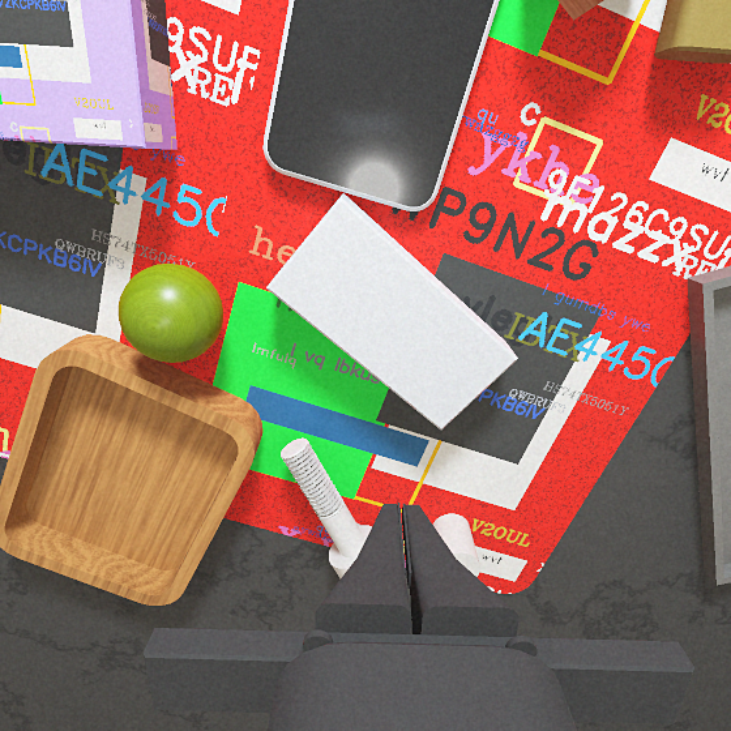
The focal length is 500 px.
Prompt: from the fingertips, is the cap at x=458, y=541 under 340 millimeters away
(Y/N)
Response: Y

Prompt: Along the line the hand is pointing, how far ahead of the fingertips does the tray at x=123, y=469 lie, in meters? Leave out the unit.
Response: 0.122

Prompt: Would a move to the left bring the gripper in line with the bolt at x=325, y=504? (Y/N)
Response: Y

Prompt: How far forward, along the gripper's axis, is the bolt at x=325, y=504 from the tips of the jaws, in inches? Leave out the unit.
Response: 4.1

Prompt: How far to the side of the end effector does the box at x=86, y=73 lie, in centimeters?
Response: 10.6 to the left

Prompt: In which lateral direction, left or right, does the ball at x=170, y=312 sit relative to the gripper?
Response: left

